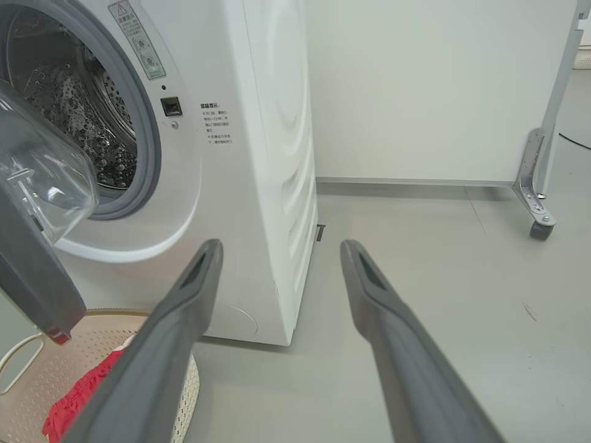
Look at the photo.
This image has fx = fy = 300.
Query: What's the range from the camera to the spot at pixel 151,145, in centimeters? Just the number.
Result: 39.4
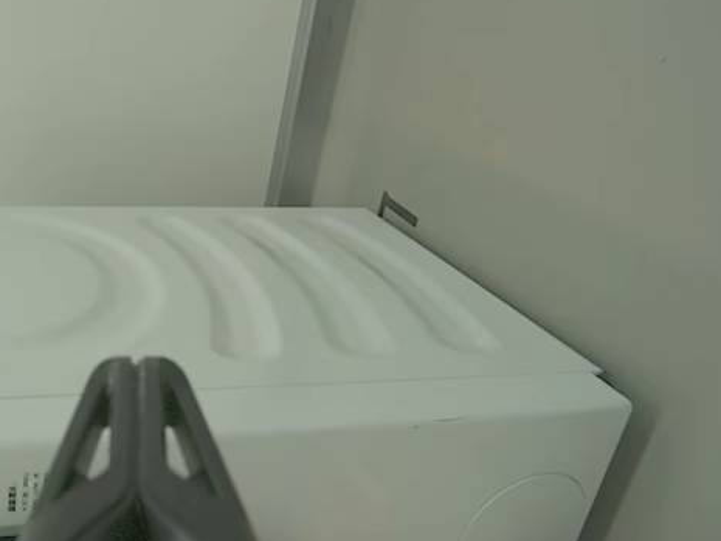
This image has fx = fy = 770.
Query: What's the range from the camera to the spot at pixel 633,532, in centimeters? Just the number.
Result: 64.1
